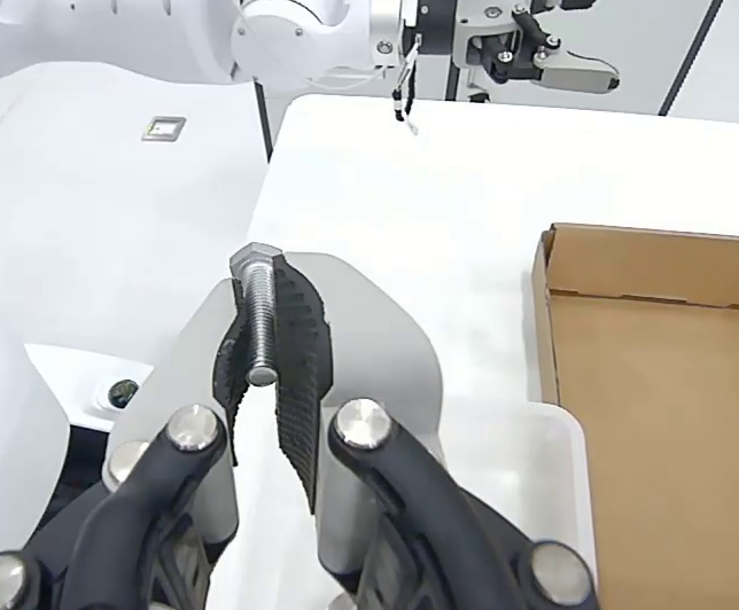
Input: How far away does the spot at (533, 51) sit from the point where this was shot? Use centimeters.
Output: 37.9 cm
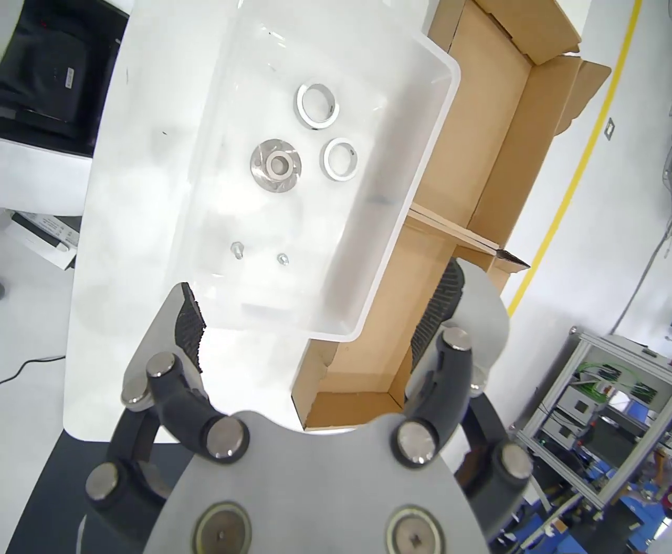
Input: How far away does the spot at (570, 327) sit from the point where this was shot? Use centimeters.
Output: 215.2 cm
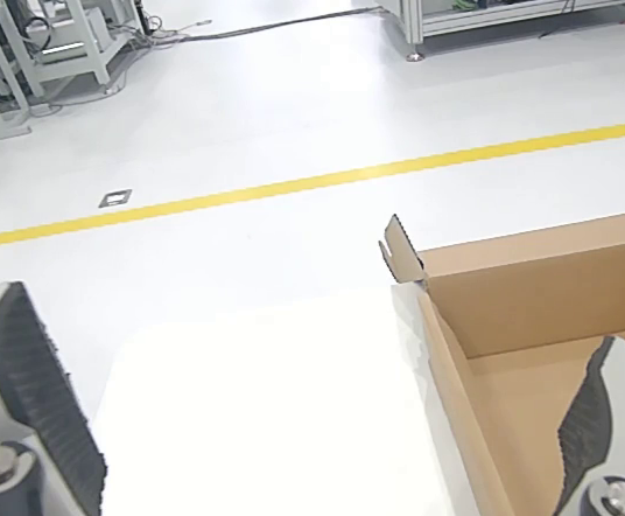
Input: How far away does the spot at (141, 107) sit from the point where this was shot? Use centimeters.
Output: 310.7 cm
